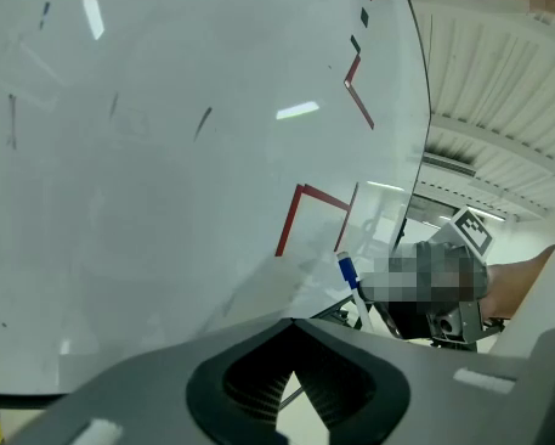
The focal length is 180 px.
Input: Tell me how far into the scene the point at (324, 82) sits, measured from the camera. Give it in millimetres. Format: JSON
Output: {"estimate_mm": 164}
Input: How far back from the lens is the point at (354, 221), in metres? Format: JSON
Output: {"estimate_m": 0.320}
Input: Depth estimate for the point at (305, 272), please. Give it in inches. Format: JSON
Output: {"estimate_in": 10.0}
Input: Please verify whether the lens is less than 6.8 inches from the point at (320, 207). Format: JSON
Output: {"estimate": false}
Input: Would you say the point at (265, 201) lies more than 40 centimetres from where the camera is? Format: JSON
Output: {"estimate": false}
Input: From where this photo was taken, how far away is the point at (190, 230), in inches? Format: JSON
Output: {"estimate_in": 4.9}
